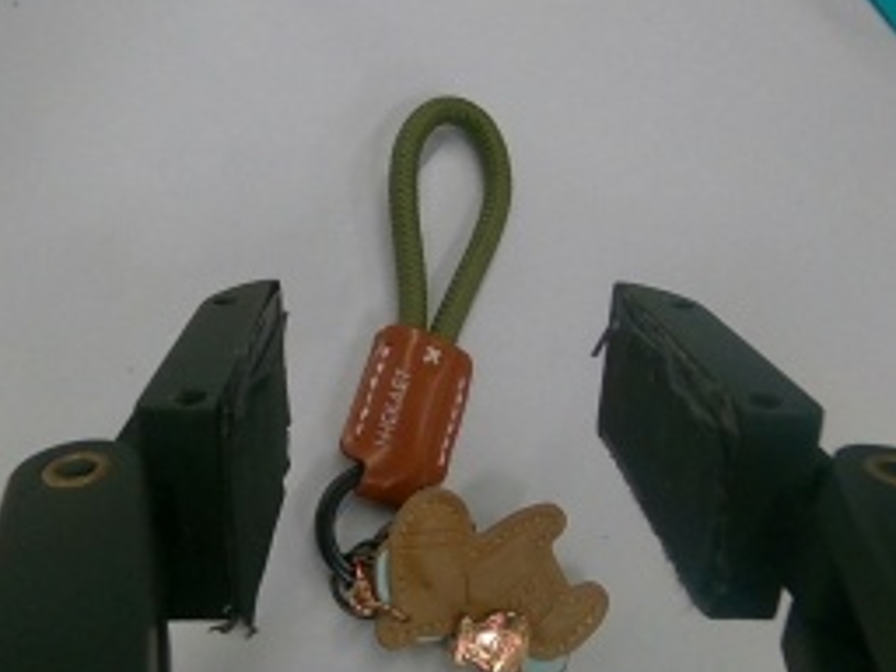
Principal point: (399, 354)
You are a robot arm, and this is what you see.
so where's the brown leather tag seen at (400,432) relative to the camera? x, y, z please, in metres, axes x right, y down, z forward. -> (0.000, 0.017, 0.171)
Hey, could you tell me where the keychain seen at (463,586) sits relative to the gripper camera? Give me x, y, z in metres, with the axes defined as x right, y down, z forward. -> (0.014, 0.051, 0.165)
